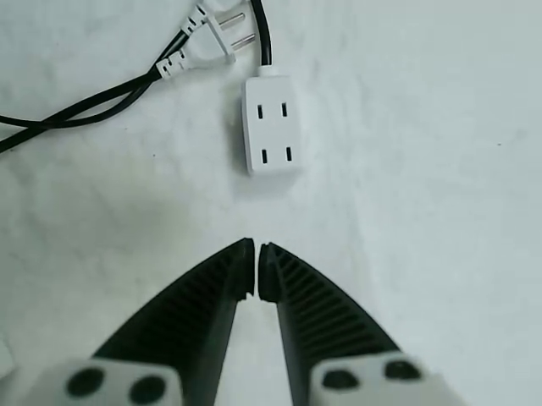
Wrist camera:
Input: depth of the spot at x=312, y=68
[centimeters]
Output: Looks like 20.8 centimeters.
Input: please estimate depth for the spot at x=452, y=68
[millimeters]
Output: Its depth is about 209 millimeters.
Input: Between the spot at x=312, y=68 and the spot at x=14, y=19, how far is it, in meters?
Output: roughly 0.163 meters
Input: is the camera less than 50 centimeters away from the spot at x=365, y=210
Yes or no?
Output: Yes
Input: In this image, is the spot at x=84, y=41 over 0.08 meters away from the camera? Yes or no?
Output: Yes
